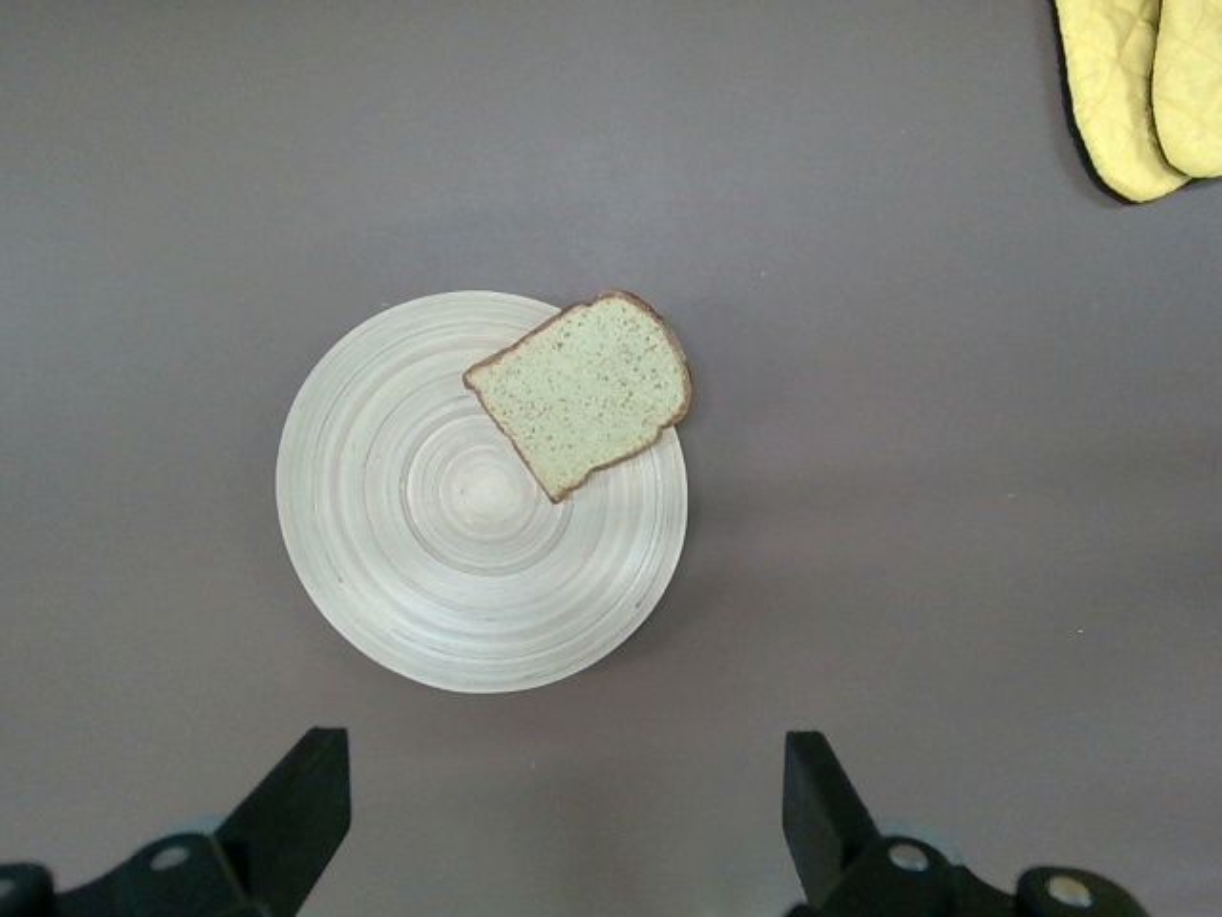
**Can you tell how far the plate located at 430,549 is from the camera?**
roughly 57.4 centimetres

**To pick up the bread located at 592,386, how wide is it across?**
roughly 14.0 centimetres

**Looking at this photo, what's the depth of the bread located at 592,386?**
roughly 50.7 centimetres

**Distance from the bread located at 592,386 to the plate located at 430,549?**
roughly 18.7 centimetres

